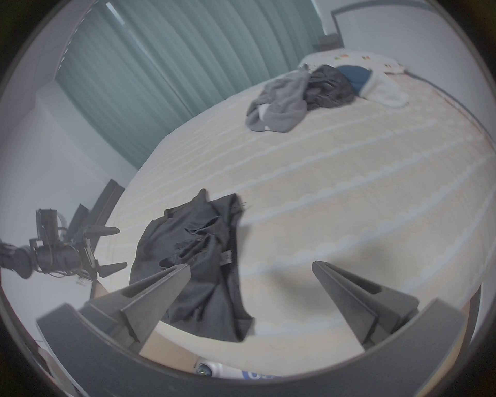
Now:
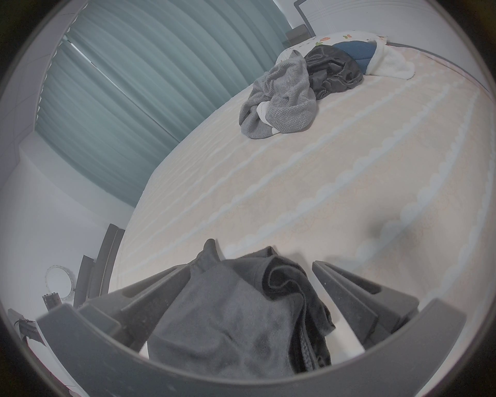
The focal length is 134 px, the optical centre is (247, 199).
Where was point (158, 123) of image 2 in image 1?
[178, 94]
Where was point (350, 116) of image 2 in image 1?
[321, 128]
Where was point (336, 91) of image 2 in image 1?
[325, 106]
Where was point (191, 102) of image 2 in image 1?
[213, 82]
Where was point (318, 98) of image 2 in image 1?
[308, 109]
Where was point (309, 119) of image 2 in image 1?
[291, 125]
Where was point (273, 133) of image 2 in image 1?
[265, 129]
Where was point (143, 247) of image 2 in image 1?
[147, 197]
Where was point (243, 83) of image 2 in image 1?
[265, 74]
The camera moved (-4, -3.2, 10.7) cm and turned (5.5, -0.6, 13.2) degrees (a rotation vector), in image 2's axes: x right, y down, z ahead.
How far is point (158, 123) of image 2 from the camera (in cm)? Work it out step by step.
Same point in image 1: (178, 94)
Lens distortion: too large to triangulate
Depth by eye ≈ 118.9 cm
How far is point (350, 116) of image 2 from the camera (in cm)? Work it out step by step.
Same point in image 1: (321, 128)
Lens distortion: too large to triangulate
Depth by eye ≈ 16.7 cm
